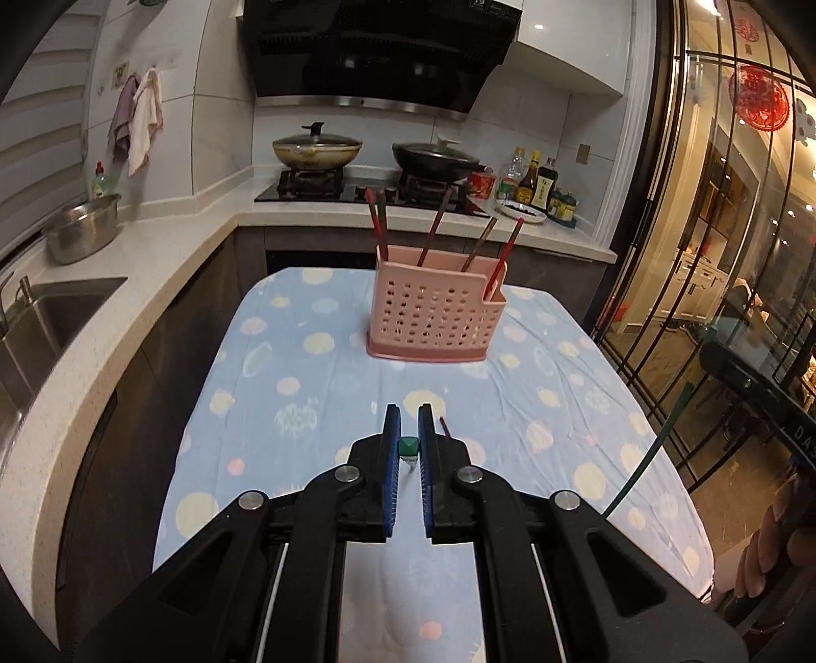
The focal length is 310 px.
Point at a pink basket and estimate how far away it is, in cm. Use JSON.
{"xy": [429, 311], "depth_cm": 40.9}
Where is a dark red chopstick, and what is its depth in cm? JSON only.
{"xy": [508, 247], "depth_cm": 43.7}
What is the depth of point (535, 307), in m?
0.652
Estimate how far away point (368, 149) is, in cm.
119.8
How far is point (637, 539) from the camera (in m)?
0.240
